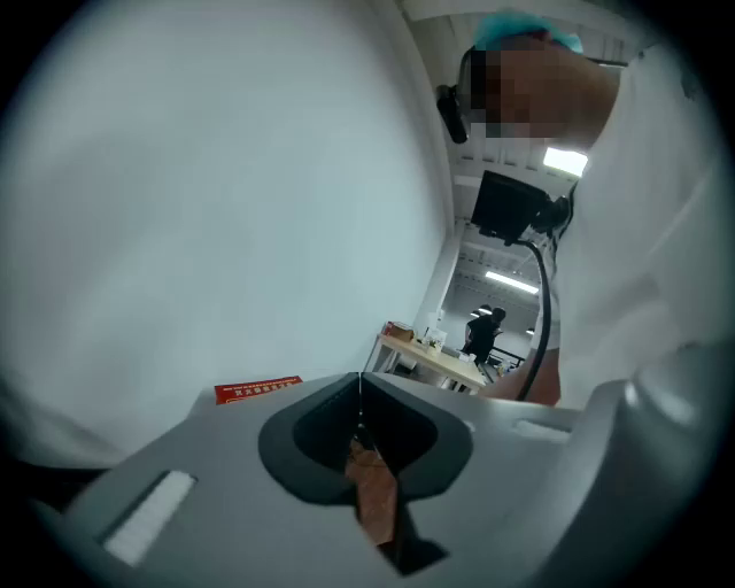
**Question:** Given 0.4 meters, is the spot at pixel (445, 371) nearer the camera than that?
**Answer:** No

